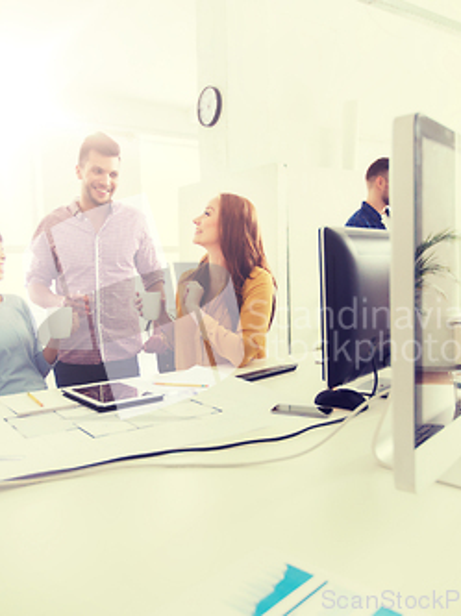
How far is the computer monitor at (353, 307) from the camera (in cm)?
105.6
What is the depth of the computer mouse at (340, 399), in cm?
115.6
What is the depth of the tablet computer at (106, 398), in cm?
118.6
